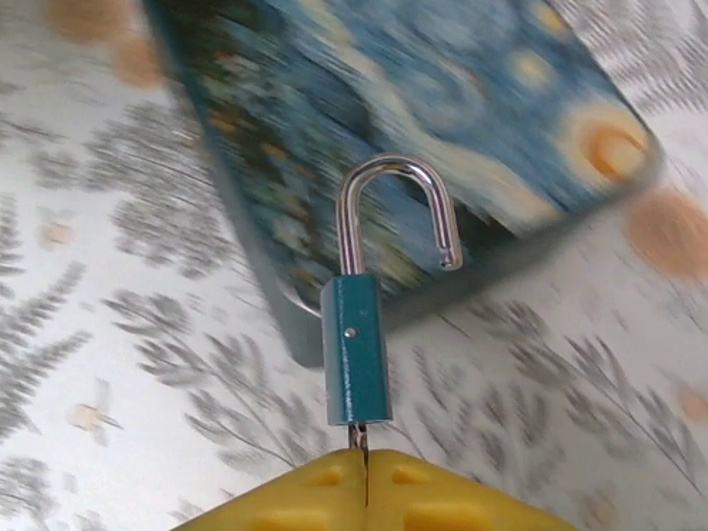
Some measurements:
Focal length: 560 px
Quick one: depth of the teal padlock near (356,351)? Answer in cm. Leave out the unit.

9.6

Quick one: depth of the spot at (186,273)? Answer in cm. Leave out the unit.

21.9

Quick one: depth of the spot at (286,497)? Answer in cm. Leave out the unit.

7.4

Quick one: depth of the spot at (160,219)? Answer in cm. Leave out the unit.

22.6

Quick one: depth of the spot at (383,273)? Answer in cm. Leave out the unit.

15.0

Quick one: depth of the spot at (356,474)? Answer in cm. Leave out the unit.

8.0

